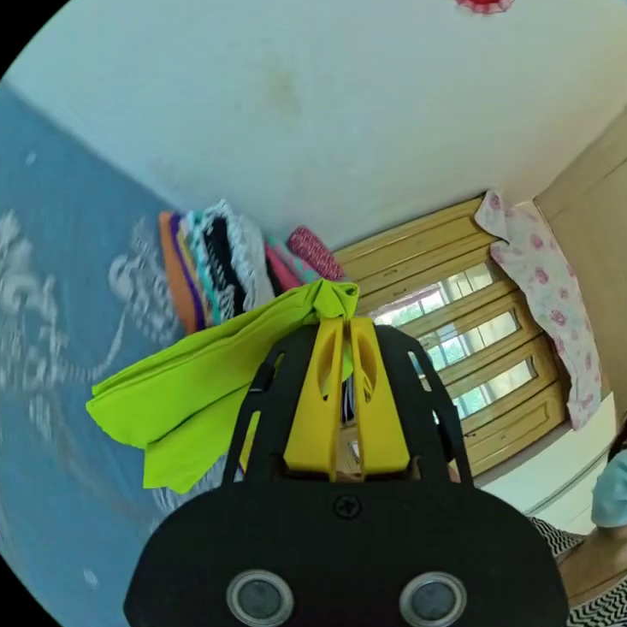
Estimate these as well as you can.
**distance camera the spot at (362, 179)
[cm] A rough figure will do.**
around 133cm

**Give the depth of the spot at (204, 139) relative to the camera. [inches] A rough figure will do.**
around 30in

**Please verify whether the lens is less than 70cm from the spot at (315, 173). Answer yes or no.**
no

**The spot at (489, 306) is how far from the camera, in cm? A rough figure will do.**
around 173cm

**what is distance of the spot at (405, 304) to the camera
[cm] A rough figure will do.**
around 192cm

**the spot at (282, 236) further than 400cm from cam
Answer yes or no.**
no

